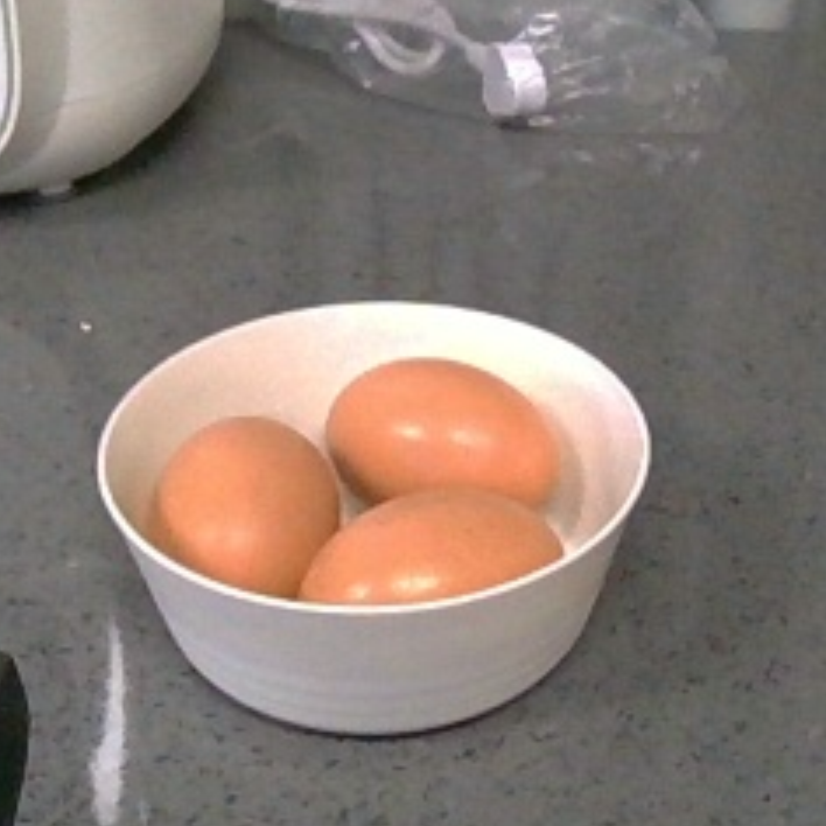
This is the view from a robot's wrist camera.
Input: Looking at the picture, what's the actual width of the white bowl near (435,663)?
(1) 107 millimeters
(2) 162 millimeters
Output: (1) 107 millimeters
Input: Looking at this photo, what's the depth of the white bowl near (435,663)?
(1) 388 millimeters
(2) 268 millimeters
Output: (2) 268 millimeters
